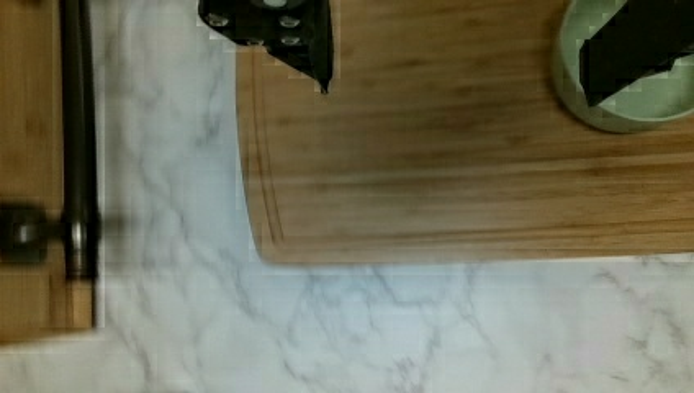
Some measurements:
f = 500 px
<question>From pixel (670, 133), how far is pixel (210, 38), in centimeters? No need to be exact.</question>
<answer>About 39 cm.</answer>
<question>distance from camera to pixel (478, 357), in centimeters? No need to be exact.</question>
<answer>About 40 cm.</answer>
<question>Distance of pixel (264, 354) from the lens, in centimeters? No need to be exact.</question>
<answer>About 42 cm.</answer>
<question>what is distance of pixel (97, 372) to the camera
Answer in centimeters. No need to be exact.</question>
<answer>About 43 cm.</answer>
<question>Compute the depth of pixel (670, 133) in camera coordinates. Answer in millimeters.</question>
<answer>About 387 mm.</answer>
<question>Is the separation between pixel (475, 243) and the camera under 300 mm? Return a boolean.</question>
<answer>False</answer>
